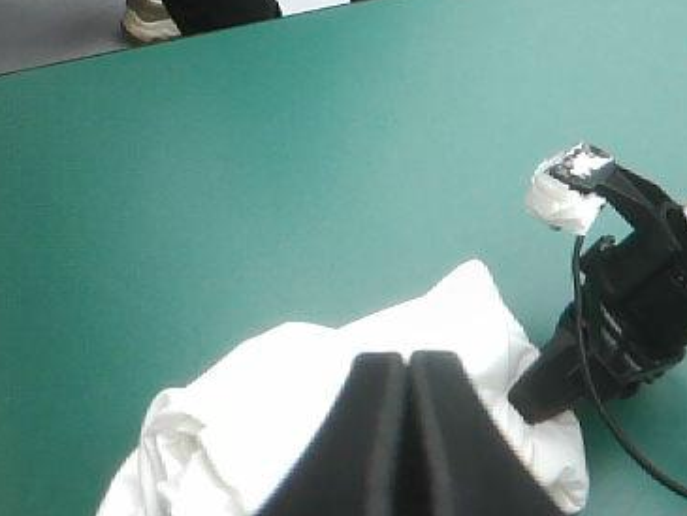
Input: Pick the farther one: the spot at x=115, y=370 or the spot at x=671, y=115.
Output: spot at x=671, y=115
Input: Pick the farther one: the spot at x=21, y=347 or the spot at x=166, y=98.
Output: spot at x=166, y=98
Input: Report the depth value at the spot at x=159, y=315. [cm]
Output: 58.5
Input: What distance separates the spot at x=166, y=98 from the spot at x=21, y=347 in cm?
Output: 20.6
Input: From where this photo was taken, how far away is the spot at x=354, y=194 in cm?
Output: 62.8
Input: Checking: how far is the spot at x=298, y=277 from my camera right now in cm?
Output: 59.5
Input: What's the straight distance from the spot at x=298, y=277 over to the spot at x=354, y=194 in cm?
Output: 7.3
